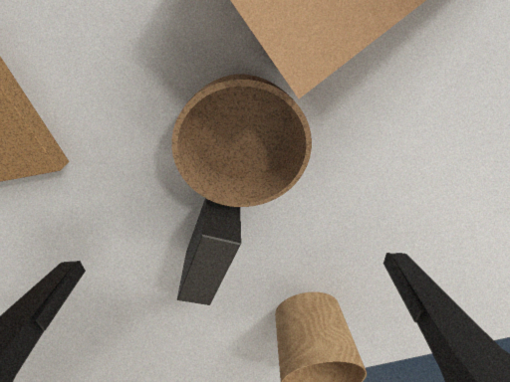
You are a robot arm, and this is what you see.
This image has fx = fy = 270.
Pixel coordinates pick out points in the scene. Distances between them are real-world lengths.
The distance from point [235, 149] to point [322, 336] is 17.8cm.
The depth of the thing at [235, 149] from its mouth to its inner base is 2.5cm.
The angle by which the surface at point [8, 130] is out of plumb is 90 deg.
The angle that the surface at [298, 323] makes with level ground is 87 deg.
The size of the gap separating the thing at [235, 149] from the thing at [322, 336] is 14.2cm.
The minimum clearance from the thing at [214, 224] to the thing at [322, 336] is 9.4cm.
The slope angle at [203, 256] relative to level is 0 deg.
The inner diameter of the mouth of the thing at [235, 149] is 6.9cm.
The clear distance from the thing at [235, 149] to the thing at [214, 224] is 1.1cm.
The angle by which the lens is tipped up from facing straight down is 35 deg.
